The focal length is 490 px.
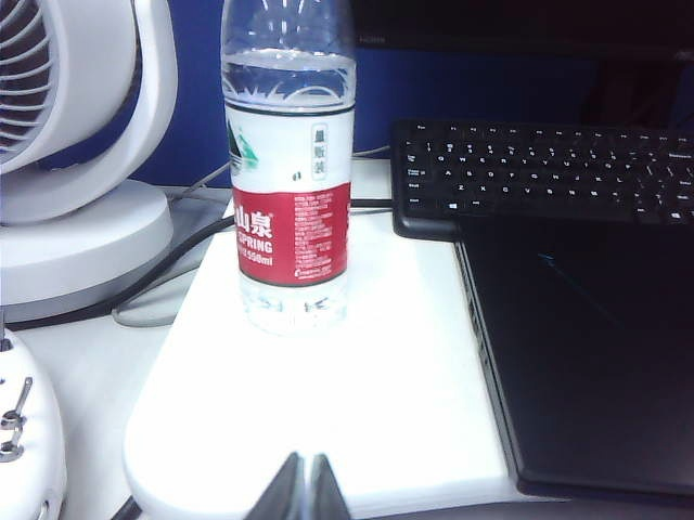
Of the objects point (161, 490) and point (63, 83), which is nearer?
point (161, 490)

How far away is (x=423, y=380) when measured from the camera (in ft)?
0.808

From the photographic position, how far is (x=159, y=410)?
223 mm

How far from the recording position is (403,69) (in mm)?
569

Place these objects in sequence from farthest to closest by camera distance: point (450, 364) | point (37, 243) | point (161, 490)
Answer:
point (37, 243) → point (450, 364) → point (161, 490)

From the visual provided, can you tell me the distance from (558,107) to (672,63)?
0.154 meters

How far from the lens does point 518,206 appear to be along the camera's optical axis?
0.401m

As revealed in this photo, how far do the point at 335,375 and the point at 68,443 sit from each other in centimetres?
15.1

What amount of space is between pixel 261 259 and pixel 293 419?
8.2 centimetres

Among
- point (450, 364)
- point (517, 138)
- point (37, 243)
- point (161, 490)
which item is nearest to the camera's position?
point (161, 490)

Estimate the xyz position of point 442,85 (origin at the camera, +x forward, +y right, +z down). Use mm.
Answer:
(576, 101, -206)

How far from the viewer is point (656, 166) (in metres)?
0.449

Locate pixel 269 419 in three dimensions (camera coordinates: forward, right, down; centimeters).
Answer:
(22.0, -3.9, 7.1)

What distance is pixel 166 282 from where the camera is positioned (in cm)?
40.7

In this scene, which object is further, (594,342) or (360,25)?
(360,25)

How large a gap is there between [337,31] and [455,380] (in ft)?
0.567

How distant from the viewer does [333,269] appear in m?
0.263

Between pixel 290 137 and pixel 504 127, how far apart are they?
0.317 m

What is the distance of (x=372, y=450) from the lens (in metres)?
0.208

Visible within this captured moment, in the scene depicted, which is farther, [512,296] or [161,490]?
[512,296]

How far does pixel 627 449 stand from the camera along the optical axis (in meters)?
0.190

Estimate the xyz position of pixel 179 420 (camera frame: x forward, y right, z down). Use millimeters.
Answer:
(218, -78, 70)

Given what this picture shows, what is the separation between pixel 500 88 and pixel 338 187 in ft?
1.351
